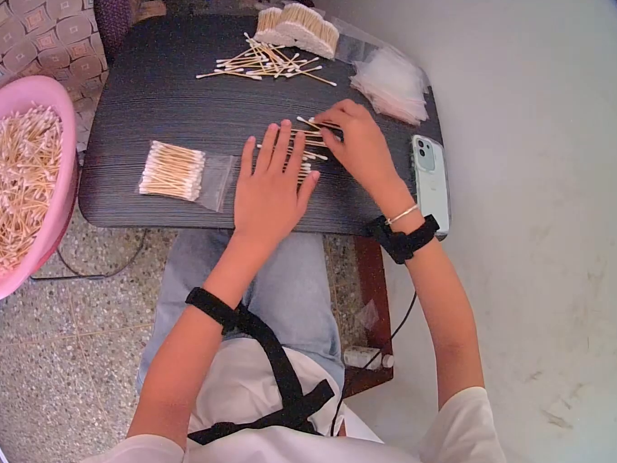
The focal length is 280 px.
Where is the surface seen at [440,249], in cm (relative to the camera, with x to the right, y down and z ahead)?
(16.2, 1.8, 31.4)

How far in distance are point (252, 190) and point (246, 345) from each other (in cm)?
21.8

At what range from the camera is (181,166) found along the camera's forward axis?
303 millimetres

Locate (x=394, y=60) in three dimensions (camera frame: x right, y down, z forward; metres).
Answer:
(0.169, -0.327, 0.439)

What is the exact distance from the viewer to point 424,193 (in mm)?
427

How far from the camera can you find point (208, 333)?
0.265 meters

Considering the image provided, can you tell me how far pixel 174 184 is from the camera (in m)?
0.299

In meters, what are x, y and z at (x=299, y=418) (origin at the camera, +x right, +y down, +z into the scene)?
(-0.007, 0.245, 0.306)

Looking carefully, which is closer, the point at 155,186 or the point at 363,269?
the point at 155,186

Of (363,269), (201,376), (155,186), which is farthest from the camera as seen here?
(363,269)

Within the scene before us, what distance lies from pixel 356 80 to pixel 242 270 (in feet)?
1.149

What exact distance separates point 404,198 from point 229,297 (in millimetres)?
231

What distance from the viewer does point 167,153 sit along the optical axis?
30.2 centimetres

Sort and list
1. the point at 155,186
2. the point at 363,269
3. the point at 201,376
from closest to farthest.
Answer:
the point at 201,376 → the point at 155,186 → the point at 363,269

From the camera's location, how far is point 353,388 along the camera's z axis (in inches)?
28.11

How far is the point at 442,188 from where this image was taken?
0.442 metres

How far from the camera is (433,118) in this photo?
0.471 m

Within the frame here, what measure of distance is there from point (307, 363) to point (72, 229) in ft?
2.669

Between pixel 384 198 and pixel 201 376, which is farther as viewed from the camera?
pixel 384 198

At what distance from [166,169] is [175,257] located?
234mm

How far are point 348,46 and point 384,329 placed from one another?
2.440ft

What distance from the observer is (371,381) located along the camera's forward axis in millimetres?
727

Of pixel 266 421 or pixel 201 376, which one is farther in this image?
pixel 266 421
